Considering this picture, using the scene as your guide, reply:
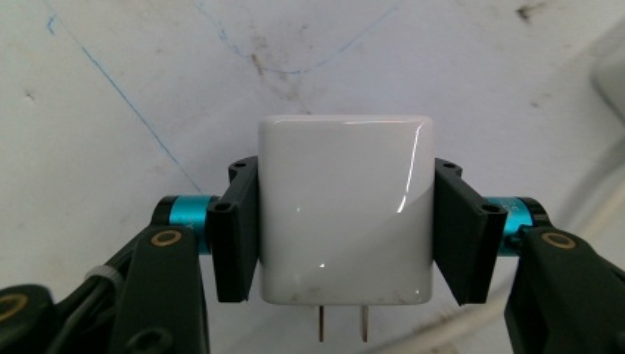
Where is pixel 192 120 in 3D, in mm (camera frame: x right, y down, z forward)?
(-55, -26, 146)

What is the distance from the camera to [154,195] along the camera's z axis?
144mm

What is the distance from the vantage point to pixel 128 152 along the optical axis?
0.145 meters

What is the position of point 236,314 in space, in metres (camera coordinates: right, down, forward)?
(-0.034, 0.062, 0.143)

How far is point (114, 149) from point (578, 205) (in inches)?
8.47

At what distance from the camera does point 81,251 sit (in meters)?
0.143

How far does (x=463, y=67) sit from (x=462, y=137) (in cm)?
3.3

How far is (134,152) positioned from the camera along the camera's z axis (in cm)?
14.5

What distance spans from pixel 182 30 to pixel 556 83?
17.7cm

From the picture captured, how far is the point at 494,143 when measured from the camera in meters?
0.148

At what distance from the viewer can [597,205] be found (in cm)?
14.7

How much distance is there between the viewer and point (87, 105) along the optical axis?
0.145m

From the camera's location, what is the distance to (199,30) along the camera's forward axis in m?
0.147

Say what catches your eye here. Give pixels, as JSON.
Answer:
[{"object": "white charger", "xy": [344, 211]}]
